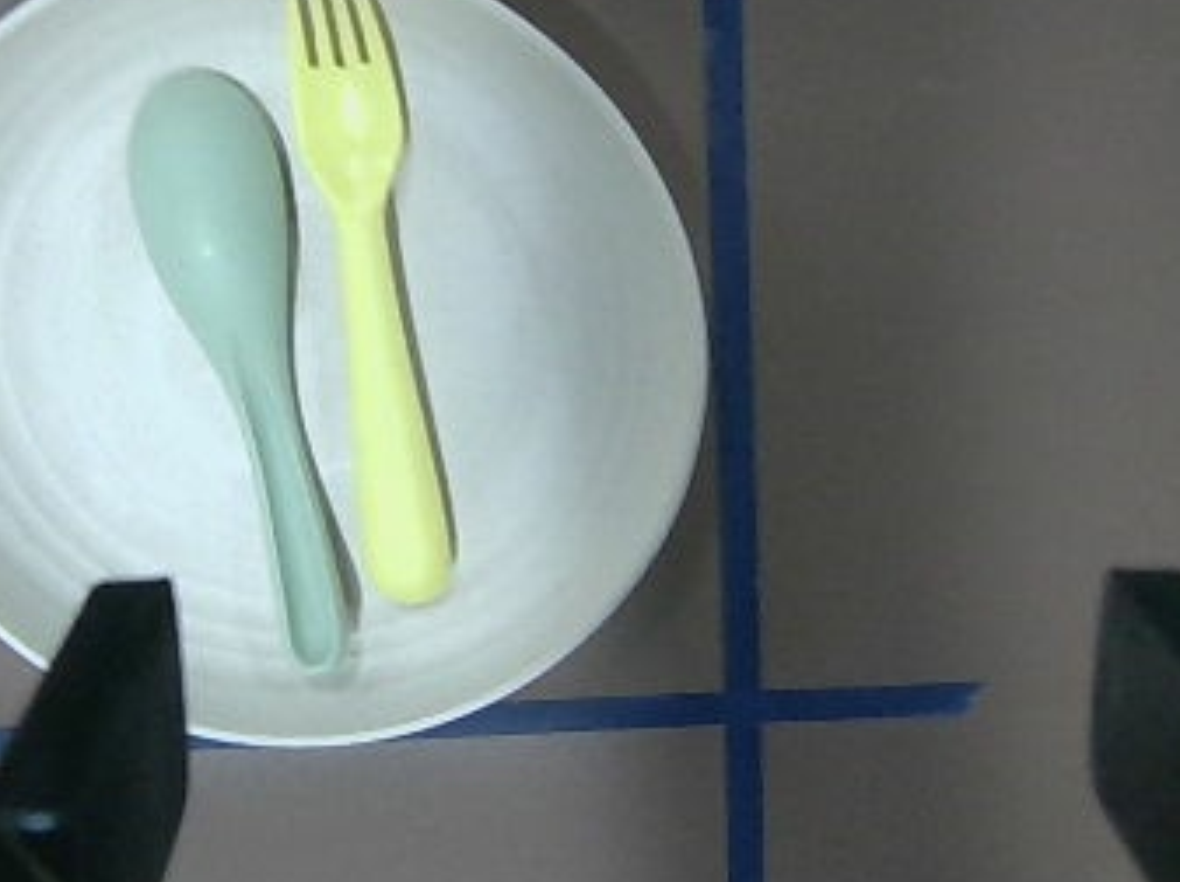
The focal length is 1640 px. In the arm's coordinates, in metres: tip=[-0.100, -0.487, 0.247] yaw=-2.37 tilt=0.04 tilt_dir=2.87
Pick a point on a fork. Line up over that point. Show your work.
Fork: at (344, 85)
Where the gripper would land: (569, 140)
Error right in the image: about -0.053 m
Error up in the image: about 0.015 m
Image right, in the arm's axes = (cos(yaw), sin(yaw)) = (cos(-2.37), sin(-2.37)) = (-0.717, -0.697)
Image up, in the arm's axes = (-sin(yaw), cos(yaw)) = (0.697, -0.717)
Move = error right * image right + error up * image up = -0.053 * (-0.717, -0.697) + 0.015 * (0.697, -0.717) = (0.048, 0.026) m
Goal = tip + move = (-0.100, -0.487) + (0.048, 0.026) = (-0.052, -0.461) m
Distance to move = sqrt(0.048^2 + 0.026^2) = 0.055 m
Lined up to begin with (within 0.02 m)? 0.055 >= 0.02, so no
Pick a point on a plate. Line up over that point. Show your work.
Plate: at (50, 421)
Where the gripper would land: (569, 140)
Error right in the image: about -0.132 m
Error up in the image: about -0.071 m
Image right, in the arm's axes = (cos(yaw), sin(yaw)) = (cos(-2.37), sin(-2.37)) = (-0.717, -0.697)
Image up, in the arm's axes = (-sin(yaw), cos(yaw)) = (0.697, -0.717)
Move = error right * image right + error up * image up = -0.132 * (-0.717, -0.697) + (-0.071) * (0.697, -0.717) = (0.045, 0.143) m
Goal = tip + move = (-0.100, -0.487) + (0.045, 0.143) = (-0.055, -0.344) m
Distance to move = sqrt(0.045^2 + 0.143^2) = 0.150 m
Lined up to begin with (within 0.02 m)? 0.150 >= 0.02, so no
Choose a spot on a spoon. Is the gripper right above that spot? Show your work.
Spoon: at (204, 166)
Where the gripper would land: (569, 140)
Error right in the image: about -0.087 m
Error up in the image: about -0.003 m
Image right, in the arm's axes = (cos(yaw), sin(yaw)) = (cos(-2.37), sin(-2.37)) = (-0.717, -0.697)
Image up, in the arm's axes = (-sin(yaw), cos(yaw)) = (0.697, -0.717)
Move = error right * image right + error up * image up = -0.087 * (-0.717, -0.697) + (-0.003) * (0.697, -0.717) = (0.060, 0.063) m
Goal = tip + move = (-0.100, -0.487) + (0.060, 0.063) = (-0.040, -0.424) m
Distance to move = sqrt(0.060^2 + 0.063^2) = 0.087 m
Lined up (within 0.02 m)? 0.087 >= 0.02, so no
